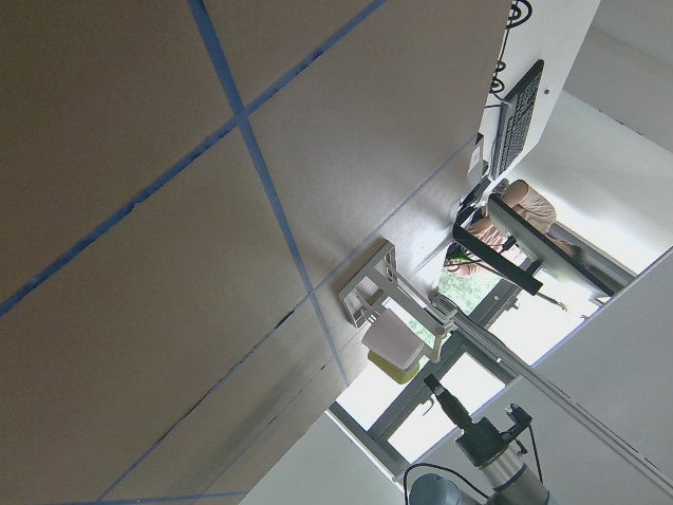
Measured from the camera, pixel [246, 151] is 0.41m away.
The estimated depth of pixel [67, 18] from the camera is 0.24m.
Straight-line distance, pixel [240, 302] to pixel [120, 78]: 0.34m.
Going straight from pixel [246, 151] to pixel [362, 98] covers 0.15m.
Pixel [395, 206] sits 0.77m from the camera.
Depth-wise, of pixel [362, 98] and pixel [120, 78], the nearer is pixel [120, 78].
